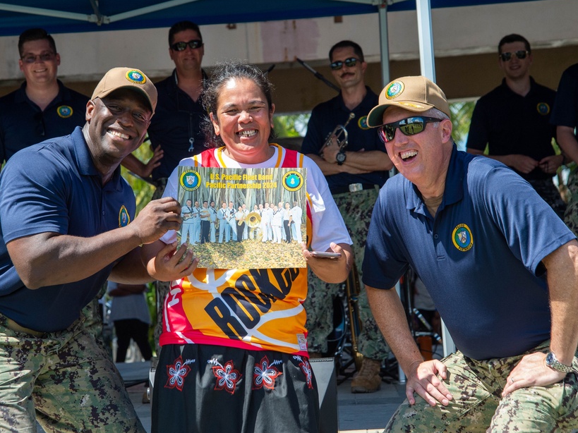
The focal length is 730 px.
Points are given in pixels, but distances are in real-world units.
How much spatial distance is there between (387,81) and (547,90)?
154cm

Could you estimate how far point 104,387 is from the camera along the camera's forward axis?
3237 millimetres

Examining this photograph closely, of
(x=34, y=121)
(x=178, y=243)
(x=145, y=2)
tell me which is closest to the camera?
(x=178, y=243)

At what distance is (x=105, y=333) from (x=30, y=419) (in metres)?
6.44

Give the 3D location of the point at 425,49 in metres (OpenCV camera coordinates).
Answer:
(0.76, -0.93, 4.10)

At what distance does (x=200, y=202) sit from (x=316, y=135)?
10.1 feet

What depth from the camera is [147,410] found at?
5113mm

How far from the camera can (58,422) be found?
3233 millimetres

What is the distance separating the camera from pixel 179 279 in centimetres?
309

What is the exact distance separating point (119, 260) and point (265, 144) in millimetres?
940

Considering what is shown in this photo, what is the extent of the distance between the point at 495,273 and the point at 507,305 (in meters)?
0.15

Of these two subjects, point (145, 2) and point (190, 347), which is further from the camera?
point (145, 2)

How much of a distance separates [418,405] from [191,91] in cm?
338

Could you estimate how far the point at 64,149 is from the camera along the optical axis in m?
3.18

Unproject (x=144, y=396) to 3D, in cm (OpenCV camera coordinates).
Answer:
(-109, 135, 545)

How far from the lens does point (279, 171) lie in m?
3.10

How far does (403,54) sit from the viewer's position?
8889mm

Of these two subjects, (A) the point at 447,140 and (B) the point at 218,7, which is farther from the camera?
(B) the point at 218,7

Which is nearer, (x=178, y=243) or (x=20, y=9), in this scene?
(x=178, y=243)

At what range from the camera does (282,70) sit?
970 cm

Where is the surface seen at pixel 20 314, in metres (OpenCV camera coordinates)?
(-1.14, 0.41, 3.07)

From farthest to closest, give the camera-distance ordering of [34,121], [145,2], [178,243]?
[145,2]
[34,121]
[178,243]

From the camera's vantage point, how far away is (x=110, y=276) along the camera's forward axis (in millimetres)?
3570
